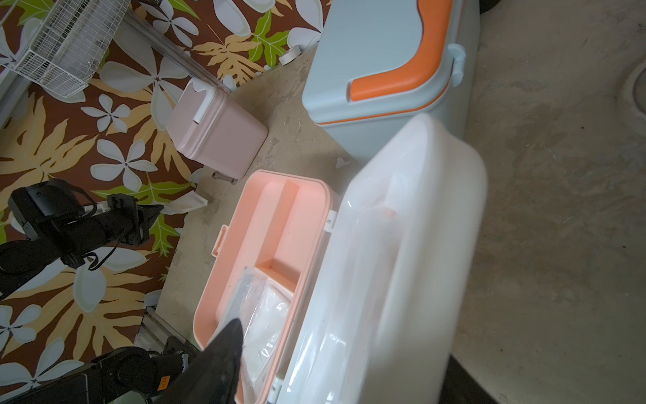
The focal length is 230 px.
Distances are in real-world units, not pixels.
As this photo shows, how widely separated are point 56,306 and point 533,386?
897mm

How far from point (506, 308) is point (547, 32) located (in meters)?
0.309

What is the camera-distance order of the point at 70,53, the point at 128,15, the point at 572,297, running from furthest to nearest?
the point at 128,15, the point at 70,53, the point at 572,297

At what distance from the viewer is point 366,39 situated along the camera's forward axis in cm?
22.6

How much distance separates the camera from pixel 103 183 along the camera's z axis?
61.4cm

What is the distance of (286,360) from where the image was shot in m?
0.200

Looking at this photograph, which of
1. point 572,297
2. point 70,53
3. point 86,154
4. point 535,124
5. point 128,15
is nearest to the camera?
point 572,297

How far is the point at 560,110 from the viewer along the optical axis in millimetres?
245

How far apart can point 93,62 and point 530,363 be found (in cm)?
84.0

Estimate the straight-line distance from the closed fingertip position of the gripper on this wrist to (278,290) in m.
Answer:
0.166

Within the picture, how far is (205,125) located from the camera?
1.568 ft

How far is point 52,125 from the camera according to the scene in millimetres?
543

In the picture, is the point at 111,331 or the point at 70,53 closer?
the point at 70,53

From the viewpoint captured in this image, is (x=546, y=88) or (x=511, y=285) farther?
(x=546, y=88)

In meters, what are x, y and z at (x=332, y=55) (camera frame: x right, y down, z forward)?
(0.013, -0.151, 0.252)

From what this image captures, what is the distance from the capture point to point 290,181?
0.292 meters

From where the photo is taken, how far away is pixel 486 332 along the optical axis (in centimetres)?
22.6

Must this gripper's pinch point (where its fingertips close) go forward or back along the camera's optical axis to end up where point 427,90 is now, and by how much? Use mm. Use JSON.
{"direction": "forward", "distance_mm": 91}

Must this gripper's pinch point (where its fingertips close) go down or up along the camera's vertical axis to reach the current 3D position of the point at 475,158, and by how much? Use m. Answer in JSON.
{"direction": "up", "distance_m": 0.062}

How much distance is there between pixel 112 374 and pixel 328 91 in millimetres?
531

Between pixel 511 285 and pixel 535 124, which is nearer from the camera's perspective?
pixel 511 285

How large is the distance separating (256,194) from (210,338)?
0.188 metres

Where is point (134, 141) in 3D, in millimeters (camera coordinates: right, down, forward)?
(-554, -166, 672)

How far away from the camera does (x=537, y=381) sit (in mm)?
197

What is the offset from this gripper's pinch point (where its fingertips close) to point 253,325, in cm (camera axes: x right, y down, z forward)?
(-7.8, 8.1, 16.3)

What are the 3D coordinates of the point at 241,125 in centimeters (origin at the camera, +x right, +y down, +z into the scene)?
(-18.4, -16.4, 52.5)

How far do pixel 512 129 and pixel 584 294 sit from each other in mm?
169
